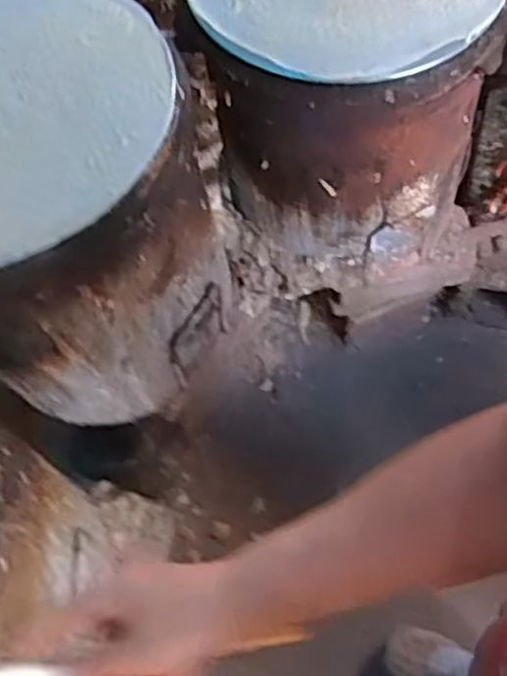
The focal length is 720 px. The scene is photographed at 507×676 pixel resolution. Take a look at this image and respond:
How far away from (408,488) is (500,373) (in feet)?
3.78

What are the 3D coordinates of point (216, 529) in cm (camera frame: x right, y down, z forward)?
(-6.4, 32.8, 137.3)

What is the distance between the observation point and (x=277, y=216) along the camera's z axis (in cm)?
102.0

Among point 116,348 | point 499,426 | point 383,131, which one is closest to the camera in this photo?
point 499,426

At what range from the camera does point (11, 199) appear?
63.7cm

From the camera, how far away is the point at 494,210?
115.7 centimetres

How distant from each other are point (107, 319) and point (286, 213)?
0.32m

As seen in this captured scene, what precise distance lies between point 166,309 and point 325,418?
0.69 m

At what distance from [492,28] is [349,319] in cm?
67.9

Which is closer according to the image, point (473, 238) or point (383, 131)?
point (383, 131)

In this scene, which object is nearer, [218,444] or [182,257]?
[182,257]

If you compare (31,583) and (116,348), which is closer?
(31,583)

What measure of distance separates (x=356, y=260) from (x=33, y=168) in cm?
54.2

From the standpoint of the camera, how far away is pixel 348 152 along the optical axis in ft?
2.69

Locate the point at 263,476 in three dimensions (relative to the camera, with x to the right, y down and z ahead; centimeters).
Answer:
(2.1, 25.3, 145.1)

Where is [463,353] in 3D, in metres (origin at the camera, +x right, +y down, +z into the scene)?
(0.430, 0.025, 1.486)

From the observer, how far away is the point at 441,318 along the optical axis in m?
1.45

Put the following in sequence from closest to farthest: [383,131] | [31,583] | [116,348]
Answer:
1. [31,583]
2. [383,131]
3. [116,348]

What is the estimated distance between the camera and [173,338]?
936mm

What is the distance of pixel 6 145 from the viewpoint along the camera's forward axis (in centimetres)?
66.0

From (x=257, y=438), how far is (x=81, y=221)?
2.935 feet

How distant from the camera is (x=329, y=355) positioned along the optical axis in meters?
1.47

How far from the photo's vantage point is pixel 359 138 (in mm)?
794
